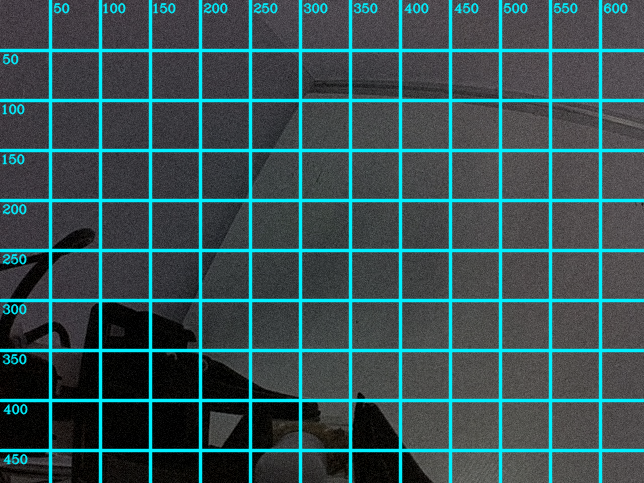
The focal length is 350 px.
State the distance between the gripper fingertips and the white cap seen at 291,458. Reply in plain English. The gap from the gripper tips to the white cap seen at 291,458 is around 0.027 m.
